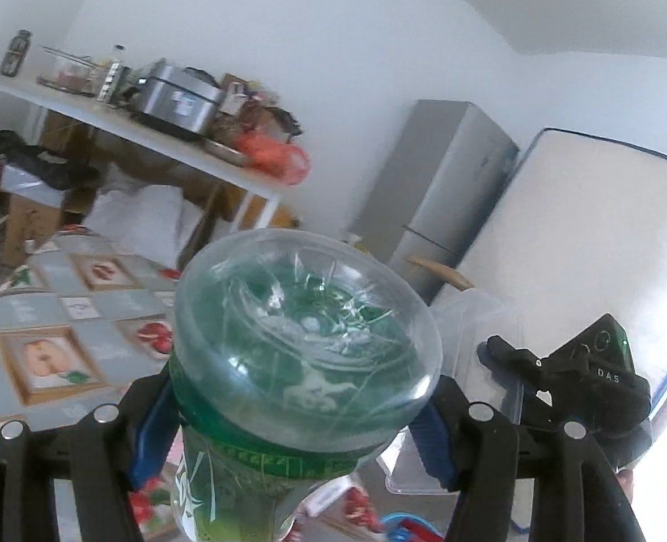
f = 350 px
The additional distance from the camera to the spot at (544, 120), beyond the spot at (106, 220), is 4.3 feet.
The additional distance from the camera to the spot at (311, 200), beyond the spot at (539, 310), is 3.0 feet.
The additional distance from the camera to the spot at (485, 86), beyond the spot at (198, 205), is 2.8 feet.
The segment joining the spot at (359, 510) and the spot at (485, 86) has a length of 10.1 feet.
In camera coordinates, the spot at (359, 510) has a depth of 1.3 feet.
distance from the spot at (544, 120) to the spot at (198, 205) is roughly 9.5 feet
